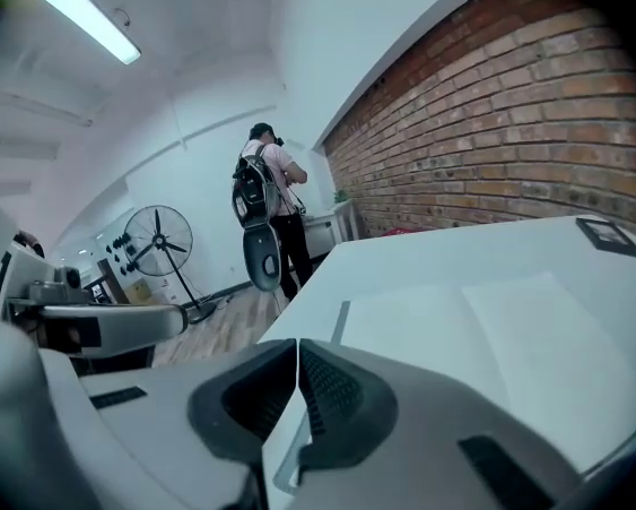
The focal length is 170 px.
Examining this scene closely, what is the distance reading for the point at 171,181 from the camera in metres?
1.572

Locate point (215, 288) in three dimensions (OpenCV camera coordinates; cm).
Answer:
(-138.6, 46.1, 204.3)

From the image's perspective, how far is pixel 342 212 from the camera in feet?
4.411

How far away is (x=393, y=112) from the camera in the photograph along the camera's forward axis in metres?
0.738

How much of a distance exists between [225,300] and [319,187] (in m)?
1.852

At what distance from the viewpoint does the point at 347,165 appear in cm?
148.2

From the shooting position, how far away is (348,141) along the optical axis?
1.294 meters

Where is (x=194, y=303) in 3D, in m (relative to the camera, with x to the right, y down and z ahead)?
(-1.537, 0.615, 1.781)

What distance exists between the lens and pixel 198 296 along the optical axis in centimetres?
201.1

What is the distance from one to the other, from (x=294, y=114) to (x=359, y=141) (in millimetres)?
1172

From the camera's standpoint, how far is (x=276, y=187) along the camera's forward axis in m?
1.005

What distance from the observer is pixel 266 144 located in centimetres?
100.2

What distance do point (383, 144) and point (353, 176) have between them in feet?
1.766

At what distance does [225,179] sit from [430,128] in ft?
6.548

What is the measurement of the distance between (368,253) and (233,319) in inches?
65.41

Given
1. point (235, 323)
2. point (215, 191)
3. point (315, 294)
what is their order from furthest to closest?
point (215, 191) → point (235, 323) → point (315, 294)

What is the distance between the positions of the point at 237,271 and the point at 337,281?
6.774ft

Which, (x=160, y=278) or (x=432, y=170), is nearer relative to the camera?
(x=432, y=170)

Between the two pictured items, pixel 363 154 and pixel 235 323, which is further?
pixel 235 323

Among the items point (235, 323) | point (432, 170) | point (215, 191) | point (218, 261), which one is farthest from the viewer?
point (218, 261)

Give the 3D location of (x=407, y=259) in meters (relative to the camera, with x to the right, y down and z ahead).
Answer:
(0.163, 0.008, 0.298)

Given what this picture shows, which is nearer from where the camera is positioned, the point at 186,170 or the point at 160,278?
the point at 186,170

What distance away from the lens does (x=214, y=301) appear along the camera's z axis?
2023 millimetres
